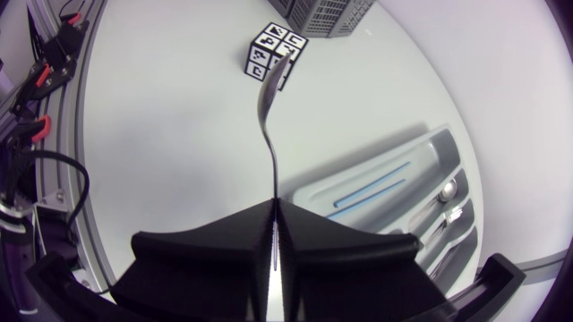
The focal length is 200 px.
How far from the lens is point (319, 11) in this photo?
27.5 centimetres

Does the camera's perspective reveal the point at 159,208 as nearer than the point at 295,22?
Yes

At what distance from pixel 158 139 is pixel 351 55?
0.368 metres

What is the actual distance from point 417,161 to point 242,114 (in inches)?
12.41

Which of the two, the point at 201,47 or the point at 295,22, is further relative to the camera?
the point at 295,22

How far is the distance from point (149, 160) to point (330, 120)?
24.5 centimetres

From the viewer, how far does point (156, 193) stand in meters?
0.192

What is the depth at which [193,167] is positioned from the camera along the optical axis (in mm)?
214

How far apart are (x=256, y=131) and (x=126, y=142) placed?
0.545ft

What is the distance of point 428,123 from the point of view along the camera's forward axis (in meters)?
0.365

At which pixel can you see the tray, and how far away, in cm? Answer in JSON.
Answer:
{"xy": [404, 170], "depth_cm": 29.5}

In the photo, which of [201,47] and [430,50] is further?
[430,50]

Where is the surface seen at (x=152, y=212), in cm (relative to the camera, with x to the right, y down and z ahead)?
(-13.7, 6.7, 18.5)

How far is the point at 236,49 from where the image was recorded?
0.931ft

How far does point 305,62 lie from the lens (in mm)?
312

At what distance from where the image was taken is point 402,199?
272 millimetres

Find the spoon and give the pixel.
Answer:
(268, 98)

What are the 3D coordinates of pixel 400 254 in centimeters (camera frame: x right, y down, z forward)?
(2.7, 2.3, 3.5)

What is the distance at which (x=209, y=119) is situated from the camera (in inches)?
9.32
